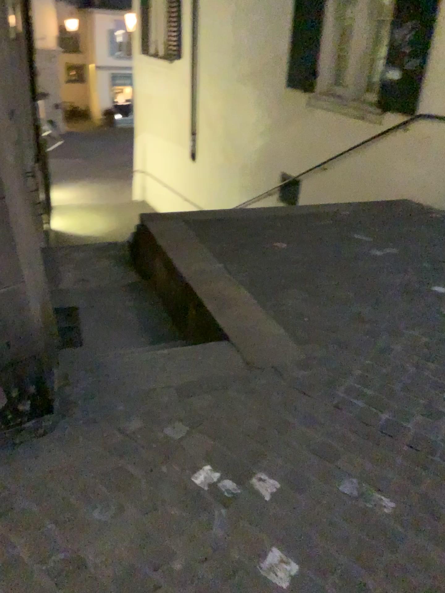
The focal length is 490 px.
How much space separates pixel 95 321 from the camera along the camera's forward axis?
367cm

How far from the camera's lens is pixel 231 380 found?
2.28 m

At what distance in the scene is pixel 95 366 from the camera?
2334 mm

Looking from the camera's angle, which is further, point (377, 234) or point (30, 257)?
point (377, 234)

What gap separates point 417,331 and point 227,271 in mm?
1294

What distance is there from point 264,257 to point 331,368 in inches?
56.8

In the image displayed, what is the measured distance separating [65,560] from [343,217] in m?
3.96

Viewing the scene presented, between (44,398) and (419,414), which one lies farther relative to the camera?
(419,414)

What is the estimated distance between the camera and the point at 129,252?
15.9 ft

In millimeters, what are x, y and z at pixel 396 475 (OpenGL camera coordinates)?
(628, -664, -1770)

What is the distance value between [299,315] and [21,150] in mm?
1688

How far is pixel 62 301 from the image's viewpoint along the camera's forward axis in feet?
12.8

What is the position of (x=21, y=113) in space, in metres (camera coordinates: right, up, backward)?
(-0.84, 0.74, -2.06)

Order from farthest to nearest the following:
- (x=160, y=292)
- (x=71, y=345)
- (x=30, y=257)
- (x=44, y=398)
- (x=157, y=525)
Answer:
(x=160, y=292), (x=71, y=345), (x=44, y=398), (x=30, y=257), (x=157, y=525)

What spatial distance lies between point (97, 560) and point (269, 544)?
0.50m

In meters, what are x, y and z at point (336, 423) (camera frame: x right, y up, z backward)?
(0.47, -0.55, -2.01)

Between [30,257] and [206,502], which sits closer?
[206,502]

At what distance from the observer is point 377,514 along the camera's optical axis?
1604 millimetres

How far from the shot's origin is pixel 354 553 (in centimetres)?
147

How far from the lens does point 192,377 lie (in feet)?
7.51

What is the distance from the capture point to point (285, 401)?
2.14 meters

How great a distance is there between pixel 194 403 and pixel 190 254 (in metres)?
1.73

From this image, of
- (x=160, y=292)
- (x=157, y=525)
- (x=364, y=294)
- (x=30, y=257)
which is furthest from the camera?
(x=160, y=292)
